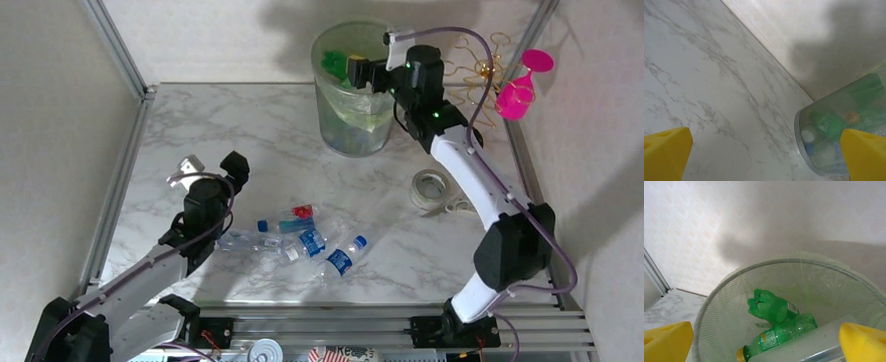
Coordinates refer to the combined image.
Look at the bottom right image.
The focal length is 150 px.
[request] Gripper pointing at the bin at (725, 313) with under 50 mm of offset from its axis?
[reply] No.
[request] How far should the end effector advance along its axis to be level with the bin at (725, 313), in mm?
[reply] Approximately 140 mm.
